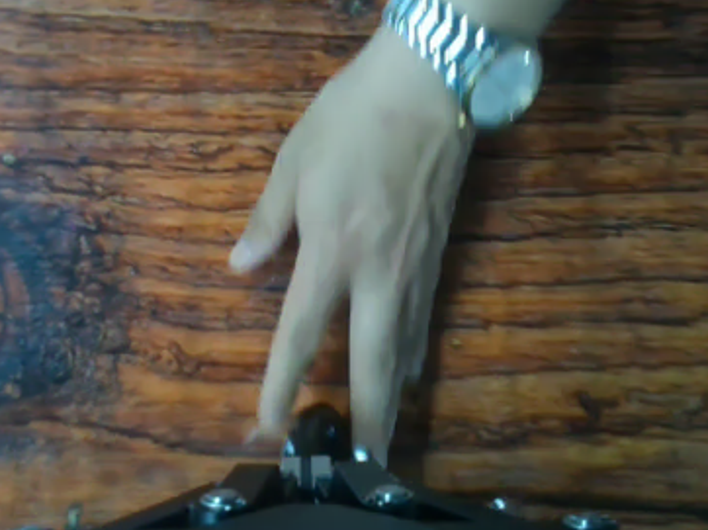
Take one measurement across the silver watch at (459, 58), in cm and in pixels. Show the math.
True size ≈ 7.3 cm
Endpoints: (383, 14), (532, 101)
Apparent size = sqrt((532 - 383)^2 + (101 - 14)^2) = 173 px
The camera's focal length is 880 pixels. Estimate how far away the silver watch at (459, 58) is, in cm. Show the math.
Depth = focal length * true size / apparent size = 880 * 7.3 / 173 = 37.1 cm
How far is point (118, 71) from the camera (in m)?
0.44
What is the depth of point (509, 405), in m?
0.44
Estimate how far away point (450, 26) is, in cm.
35.9
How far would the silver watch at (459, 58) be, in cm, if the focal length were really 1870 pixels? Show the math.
Depth = focal length * true size / apparent size = 1870 * 7.3 / 173 = 78.9 cm
